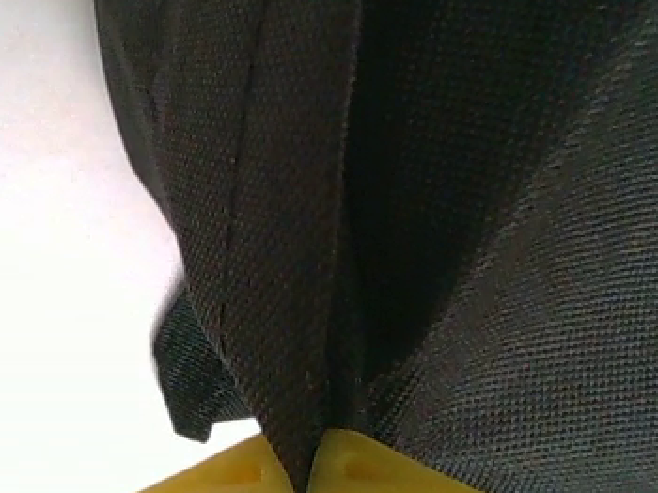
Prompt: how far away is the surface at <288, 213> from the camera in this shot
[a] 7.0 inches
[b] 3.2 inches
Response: b

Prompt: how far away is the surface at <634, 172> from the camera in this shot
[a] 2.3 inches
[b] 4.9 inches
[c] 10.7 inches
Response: b

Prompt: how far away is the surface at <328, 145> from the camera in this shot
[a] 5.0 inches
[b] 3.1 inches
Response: b

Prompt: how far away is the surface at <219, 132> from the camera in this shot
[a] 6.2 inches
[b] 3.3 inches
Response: b

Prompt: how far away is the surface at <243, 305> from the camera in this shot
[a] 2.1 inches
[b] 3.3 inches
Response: b

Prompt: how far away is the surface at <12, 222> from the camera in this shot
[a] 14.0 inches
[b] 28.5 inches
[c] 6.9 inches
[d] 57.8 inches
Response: c

